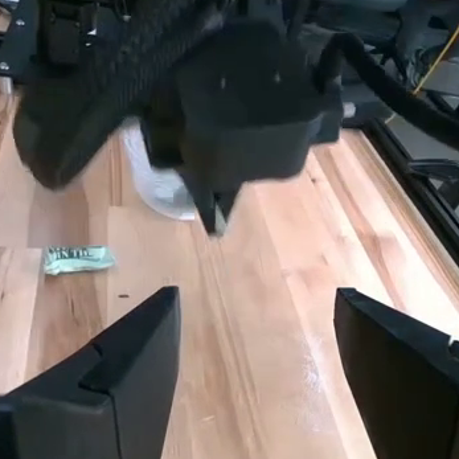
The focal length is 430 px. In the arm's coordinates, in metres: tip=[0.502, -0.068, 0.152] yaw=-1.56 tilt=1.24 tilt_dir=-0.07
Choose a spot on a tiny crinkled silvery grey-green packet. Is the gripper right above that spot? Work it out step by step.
Tiny crinkled silvery grey-green packet: at (81, 257)
Going straight down, the gripper lands: below the picture
Offset right in the picture ≈ -0.079 m
Offset up in the picture ≈ 0.139 m
Picture right, in the arm's axes = (cos(yaw), sin(yaw)) = (cos(-1.56), sin(-1.56)) = (0.011, -1.000)
Picture up, in the arm's axes = (-sin(yaw), cos(yaw)) = (1.000, 0.011)
Move = offset right * picture right + offset up * picture up = -0.079 * (0.011, -1.000) + 0.139 * (1.000, 0.011) = (0.138, 0.081) m
Goal = tip + move = (0.502, -0.068) + (0.138, 0.081) = (0.640, 0.013) m
Length of the move = sqrt(0.138^2 + 0.081^2) = 0.160 m
Lined up (within 0.02 m)? 0.160 >= 0.02, so no
